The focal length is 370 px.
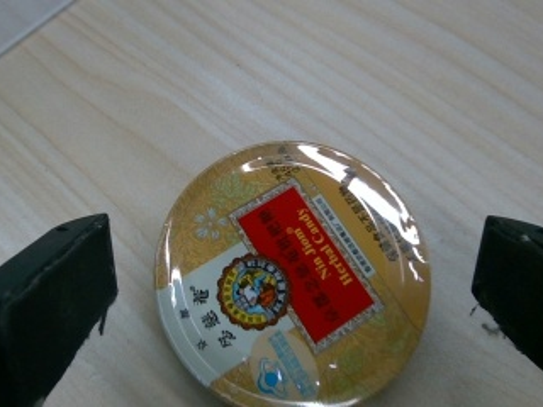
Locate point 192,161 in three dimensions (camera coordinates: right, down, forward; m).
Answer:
(-0.027, -0.014, 0.127)

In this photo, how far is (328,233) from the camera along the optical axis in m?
0.10

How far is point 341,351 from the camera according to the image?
0.09 metres

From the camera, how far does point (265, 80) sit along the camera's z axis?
13.9 cm

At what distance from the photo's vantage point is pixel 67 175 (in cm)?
12.2

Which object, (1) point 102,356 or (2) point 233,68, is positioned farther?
(2) point 233,68

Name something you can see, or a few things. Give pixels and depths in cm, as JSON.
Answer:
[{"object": "candy tin", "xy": [292, 273], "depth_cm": 9.8}]

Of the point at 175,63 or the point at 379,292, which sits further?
the point at 175,63

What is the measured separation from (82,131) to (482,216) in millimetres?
143

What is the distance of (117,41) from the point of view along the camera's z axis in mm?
139

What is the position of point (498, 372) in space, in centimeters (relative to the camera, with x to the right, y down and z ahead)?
(6.9, 5.2, 11.4)

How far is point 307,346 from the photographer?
0.09 metres

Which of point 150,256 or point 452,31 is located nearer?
point 150,256

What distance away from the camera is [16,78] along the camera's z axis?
13.2 cm

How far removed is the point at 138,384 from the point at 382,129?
11.7 cm

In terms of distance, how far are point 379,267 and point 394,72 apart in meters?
0.08

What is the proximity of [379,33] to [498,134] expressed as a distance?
0.198 feet

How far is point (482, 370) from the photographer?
11.4 cm
